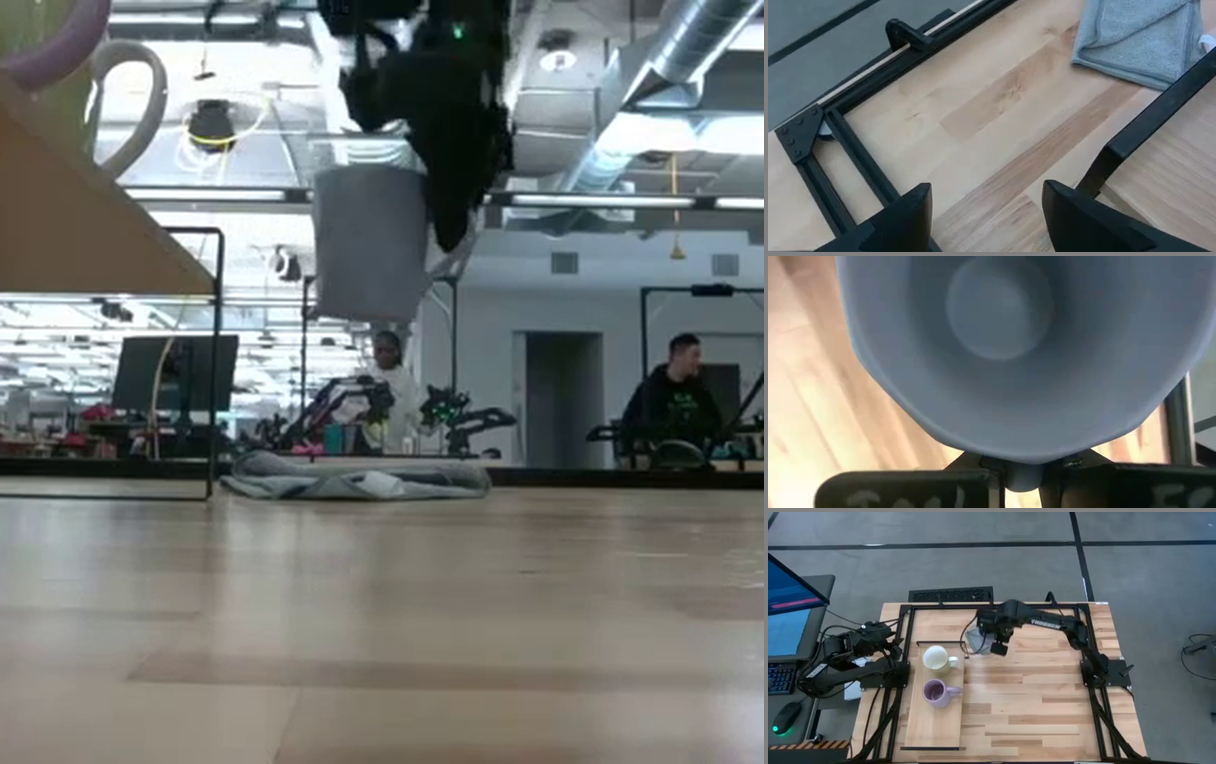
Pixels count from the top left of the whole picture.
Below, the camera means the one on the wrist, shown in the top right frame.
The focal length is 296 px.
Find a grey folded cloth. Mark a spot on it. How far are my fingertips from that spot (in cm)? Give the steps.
Where the fingertips would meet: at (986, 194), depth ≈ 11.0 cm
Grey folded cloth: at (1137, 32), depth ≈ 38.9 cm
Ahead = object depth - fingertip depth = 38.9 - 11.0 = 27.9 cm
Right of the fingertips ≈ 22.9 cm
Down from the fingertips ≈ -16.7 cm
Distance = √(ahead² + right² + down²) = √(27.9² + 22.9² + (-16.7)²) = 39.8 cm
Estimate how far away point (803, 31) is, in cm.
174.5
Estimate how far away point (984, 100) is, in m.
0.38
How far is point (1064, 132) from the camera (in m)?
0.35
